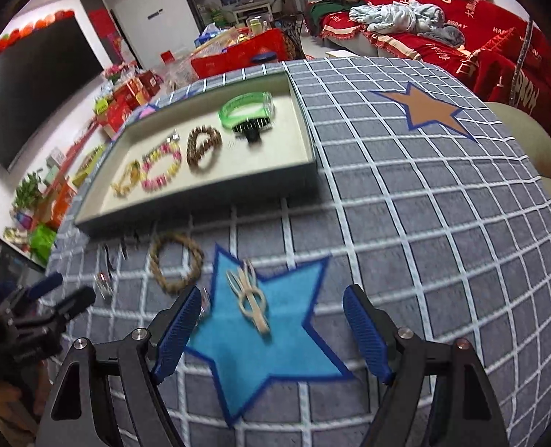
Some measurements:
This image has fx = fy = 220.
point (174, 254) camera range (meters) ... 0.179
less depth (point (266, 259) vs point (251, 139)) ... point (266, 259)
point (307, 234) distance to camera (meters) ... 0.165
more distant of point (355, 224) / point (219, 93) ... point (219, 93)
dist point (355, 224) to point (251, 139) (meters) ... 0.143
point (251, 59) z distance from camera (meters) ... 0.613
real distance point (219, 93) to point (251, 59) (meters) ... 0.493
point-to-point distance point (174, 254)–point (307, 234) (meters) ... 0.113
